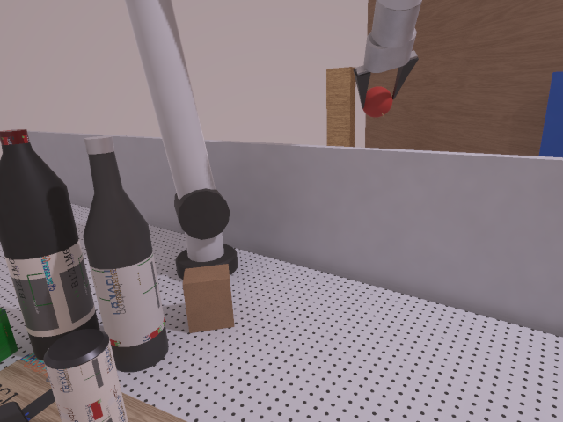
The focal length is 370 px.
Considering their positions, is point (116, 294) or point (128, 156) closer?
point (116, 294)

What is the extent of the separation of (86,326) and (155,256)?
0.313 metres

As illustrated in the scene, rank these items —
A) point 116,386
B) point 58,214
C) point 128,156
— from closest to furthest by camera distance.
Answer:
point 116,386, point 58,214, point 128,156

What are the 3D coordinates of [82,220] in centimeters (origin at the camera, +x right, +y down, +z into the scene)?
(-59.9, 2.8, 112.1)

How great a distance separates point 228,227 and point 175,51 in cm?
40.8

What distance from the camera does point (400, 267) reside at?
0.647m

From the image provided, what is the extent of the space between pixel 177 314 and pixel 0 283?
418 millimetres

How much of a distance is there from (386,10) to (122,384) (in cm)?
63.4

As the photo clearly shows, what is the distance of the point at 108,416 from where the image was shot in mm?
343

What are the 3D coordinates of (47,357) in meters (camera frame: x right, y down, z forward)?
(-0.201, 0.126, 0.321)

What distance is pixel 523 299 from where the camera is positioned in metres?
0.545

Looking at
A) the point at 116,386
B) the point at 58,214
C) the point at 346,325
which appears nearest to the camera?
the point at 116,386

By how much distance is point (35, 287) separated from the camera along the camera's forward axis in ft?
1.583

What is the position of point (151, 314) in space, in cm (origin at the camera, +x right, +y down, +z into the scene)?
(-16.9, 13.4, 48.5)

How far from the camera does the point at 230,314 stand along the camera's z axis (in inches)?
22.26

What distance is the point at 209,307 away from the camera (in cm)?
55.6

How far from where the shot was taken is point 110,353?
1.128 ft

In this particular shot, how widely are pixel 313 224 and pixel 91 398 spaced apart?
0.484m

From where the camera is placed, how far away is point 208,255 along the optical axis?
0.718 m

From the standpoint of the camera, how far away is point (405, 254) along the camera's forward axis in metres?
0.634

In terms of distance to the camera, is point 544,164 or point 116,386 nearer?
point 116,386

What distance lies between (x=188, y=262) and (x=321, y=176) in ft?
0.996

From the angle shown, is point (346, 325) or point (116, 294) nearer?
point (116, 294)
